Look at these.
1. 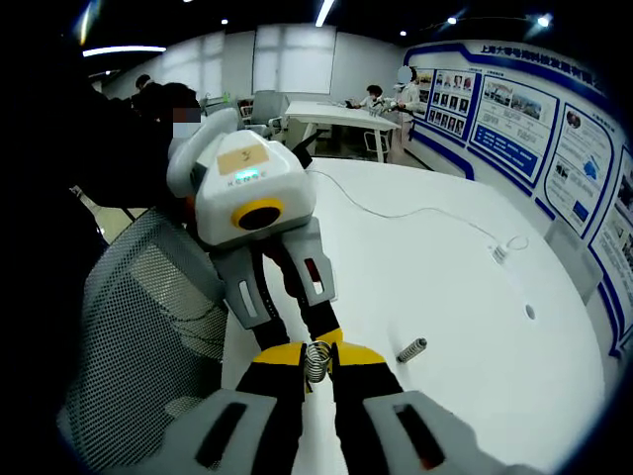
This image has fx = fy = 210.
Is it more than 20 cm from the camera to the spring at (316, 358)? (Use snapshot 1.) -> No.
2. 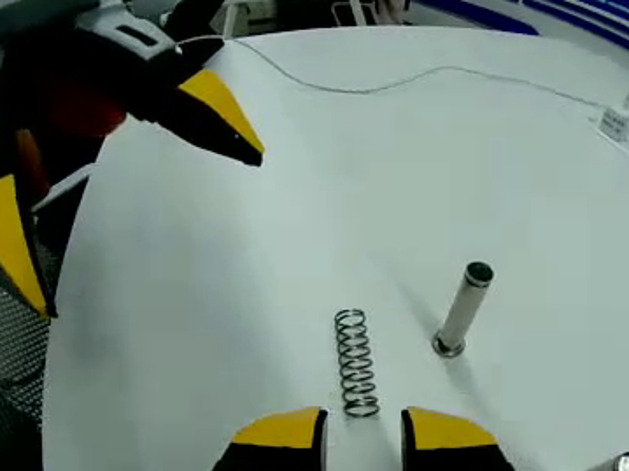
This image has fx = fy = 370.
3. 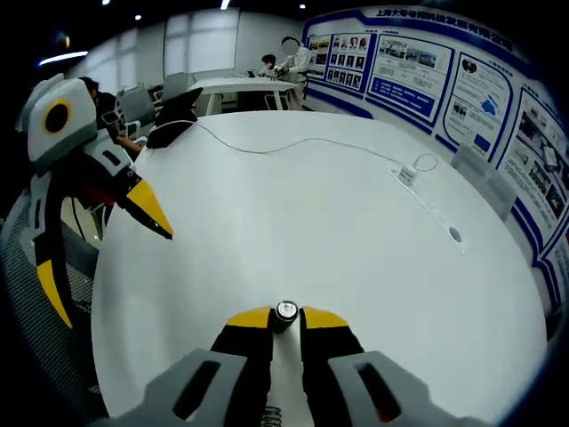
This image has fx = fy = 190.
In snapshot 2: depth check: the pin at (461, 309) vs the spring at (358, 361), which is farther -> spring
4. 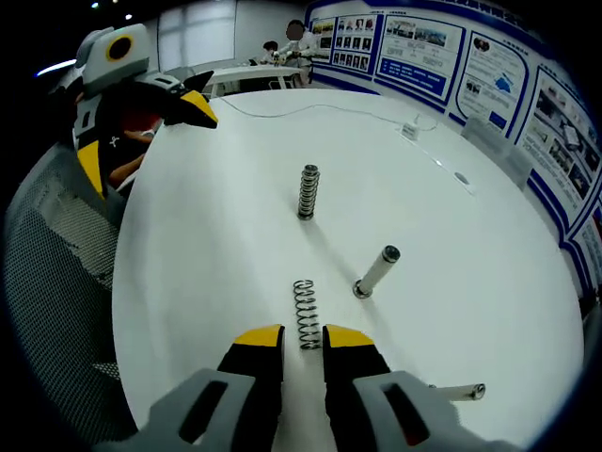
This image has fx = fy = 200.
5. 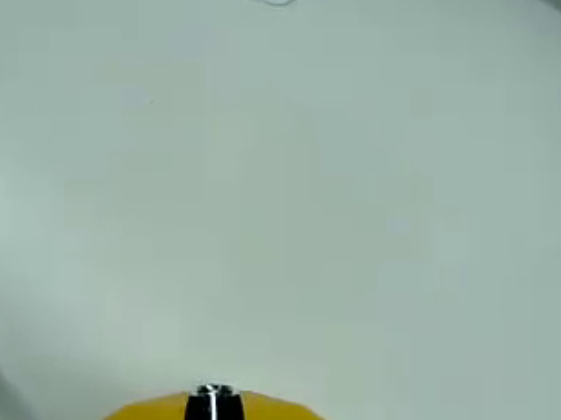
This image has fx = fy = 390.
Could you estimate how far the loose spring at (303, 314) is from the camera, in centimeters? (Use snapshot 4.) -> 14
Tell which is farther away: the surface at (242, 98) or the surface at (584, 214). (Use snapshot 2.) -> surface at (242, 98)
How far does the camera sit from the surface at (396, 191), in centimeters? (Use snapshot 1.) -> 57
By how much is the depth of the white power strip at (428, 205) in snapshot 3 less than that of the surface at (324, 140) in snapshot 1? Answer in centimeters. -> 314
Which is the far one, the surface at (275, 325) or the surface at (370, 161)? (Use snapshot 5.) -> surface at (370, 161)
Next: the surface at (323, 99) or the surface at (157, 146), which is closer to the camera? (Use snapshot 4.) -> surface at (157, 146)
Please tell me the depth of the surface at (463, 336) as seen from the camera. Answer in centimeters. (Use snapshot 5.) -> 15
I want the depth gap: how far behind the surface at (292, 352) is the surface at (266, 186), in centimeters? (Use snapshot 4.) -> 11
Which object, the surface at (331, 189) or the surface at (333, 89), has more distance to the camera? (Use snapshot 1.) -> surface at (333, 89)
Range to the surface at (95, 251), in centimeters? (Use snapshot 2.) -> 23
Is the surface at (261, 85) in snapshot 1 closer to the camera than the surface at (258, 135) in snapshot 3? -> No.
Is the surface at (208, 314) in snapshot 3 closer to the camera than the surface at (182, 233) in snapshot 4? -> Yes.
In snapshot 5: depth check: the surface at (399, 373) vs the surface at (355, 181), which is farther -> surface at (355, 181)
